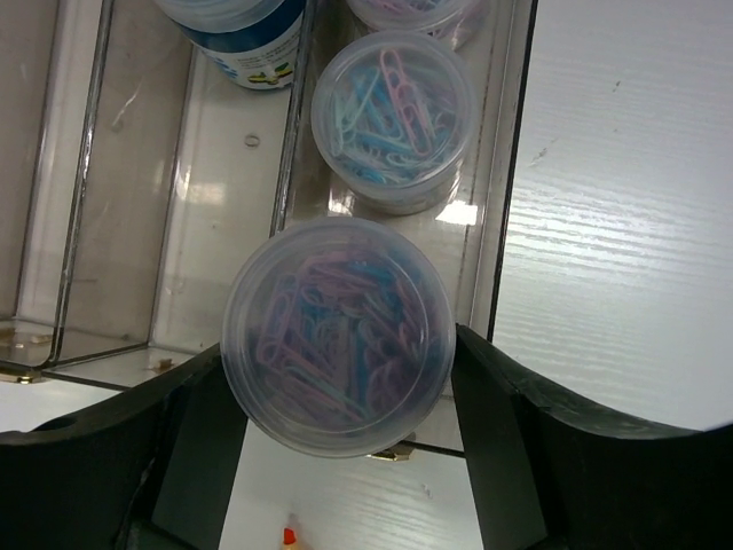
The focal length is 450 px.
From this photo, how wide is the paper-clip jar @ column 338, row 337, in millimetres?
roughly 59mm
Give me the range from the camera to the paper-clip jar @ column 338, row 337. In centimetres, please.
roughly 11.4cm
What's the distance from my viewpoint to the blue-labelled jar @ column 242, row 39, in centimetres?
roughly 17.5cm
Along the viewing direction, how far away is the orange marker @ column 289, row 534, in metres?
roughly 0.212m
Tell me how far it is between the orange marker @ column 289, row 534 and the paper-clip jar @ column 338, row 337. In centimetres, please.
roughly 14.7cm
